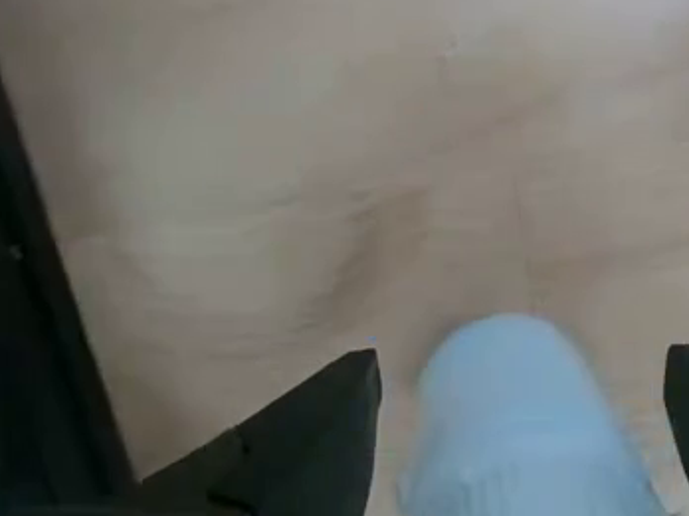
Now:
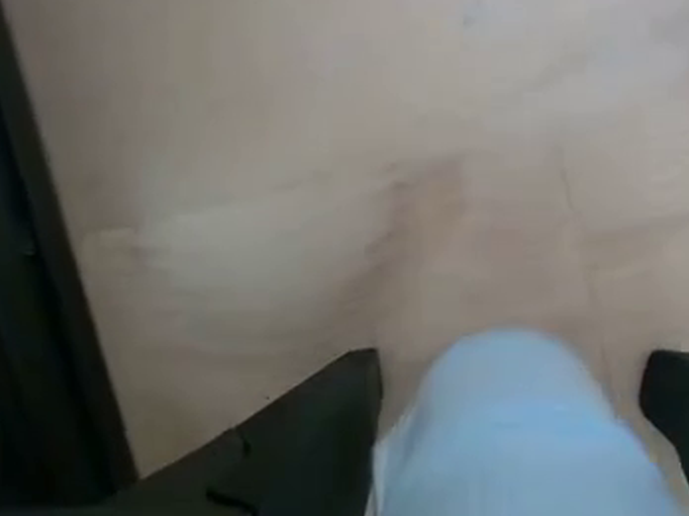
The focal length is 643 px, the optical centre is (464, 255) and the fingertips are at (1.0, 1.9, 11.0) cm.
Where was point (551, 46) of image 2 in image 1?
[520, 92]
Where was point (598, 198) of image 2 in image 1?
[550, 233]
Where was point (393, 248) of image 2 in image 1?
[359, 266]
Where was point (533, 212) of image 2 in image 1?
[490, 242]
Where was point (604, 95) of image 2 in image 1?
[564, 141]
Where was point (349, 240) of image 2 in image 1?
[319, 257]
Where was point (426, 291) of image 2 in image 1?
[389, 306]
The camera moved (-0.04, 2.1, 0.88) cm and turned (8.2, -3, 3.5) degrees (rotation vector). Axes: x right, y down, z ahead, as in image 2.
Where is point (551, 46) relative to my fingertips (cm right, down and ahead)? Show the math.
In image 1: (520, 92)
Lens distortion: small
Without the rotation = (520, 92) rotated by (-8.2, 3, -3.5) degrees = (545, 182)
Parallax in y = 182 - 46 = 136 px
Pixels from centre = 182 - 255 = -73 px
Depth = (focal length * move down - pixels from centre * move ahead) / parallax = (643 * 2.1 - (-73) * 0.88) / 136 = (1350.3 - (-64.24)) / 136 = 1414.54 / 136 = 10.4 cm
Right of the camera = (x - centre x) * depth / focal length = (551 - 464) * 10.4 / 643 = 1.4 cm
Down from the camera = (y - centre y) * depth / focal length = (46 - 255) * 10.4 / 643 = -3.4 cm
From the fingertips = (right, down, depth) - fingertips = (1.4, -3.4, 10.4) - (1.0, 1.9, 11.0) = (0.4, -5.3, -0.6) cm
If I closed now, would that point be between the fingertips? no
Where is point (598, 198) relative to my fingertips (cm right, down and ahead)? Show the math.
In image 1: (550, 233)
Lens distortion: small
Without the rotation = (550, 233) rotated by (-8.2, 3, -3.5) degrees = (586, 319)
Parallax in y = 319 - 198 = 121 px
Pixels from centre = 319 - 255 = 64 px
Depth = (focal length * move down - pixels from centre * move ahead) / parallax = (643 * 2.1 - 64 * 0.88) / 121 = (1350.3 - 56.32) / 121 = 1293.98 / 121 = 10.7 cm
Right of the camera = (x - centre x) * depth / focal length = (598 - 464) * 10.7 / 643 = 2.2 cm
Down from the camera = (y - centre y) * depth / focal length = (198 - 255) * 10.7 / 643 = -0.9 cm
From the fingertips = (right, down, depth) - fingertips = (2.2, -0.9, 10.7) - (1.0, 1.9, 11.0) = (1.2, -2.8, -0.3) cm
If I closed now, would that point be between the fingertips? no
